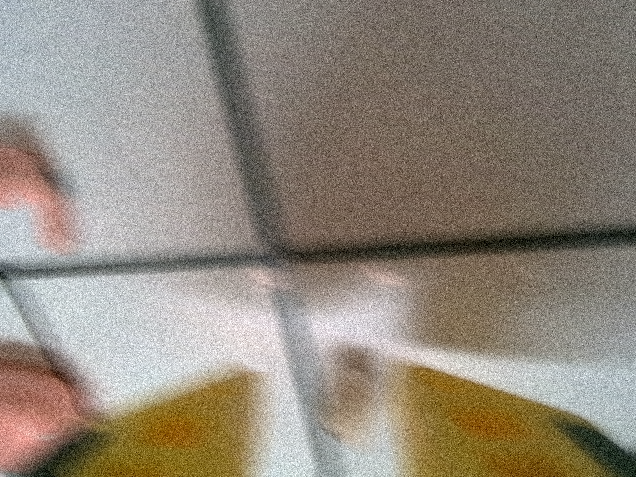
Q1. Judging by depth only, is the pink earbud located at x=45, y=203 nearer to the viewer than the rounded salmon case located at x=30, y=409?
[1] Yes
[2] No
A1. 1

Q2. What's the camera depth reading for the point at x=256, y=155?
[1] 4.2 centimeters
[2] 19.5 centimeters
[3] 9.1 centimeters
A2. 3

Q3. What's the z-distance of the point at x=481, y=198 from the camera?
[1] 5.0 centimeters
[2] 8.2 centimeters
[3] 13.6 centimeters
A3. 2

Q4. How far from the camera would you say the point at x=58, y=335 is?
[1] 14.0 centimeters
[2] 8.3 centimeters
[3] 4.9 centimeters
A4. 1

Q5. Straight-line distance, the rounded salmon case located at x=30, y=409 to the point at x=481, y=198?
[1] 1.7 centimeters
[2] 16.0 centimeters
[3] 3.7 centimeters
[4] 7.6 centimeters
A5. 2

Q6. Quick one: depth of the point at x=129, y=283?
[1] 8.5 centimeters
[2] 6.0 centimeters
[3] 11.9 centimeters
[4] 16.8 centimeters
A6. 3

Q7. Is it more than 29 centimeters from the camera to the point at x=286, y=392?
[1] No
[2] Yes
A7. 1

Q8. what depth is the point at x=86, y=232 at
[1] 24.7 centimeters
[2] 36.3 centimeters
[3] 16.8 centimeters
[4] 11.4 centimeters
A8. 4

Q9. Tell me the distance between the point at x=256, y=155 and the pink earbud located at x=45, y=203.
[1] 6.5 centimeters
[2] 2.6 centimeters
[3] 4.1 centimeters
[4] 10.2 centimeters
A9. 1

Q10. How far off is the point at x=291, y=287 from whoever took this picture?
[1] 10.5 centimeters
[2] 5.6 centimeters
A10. 1

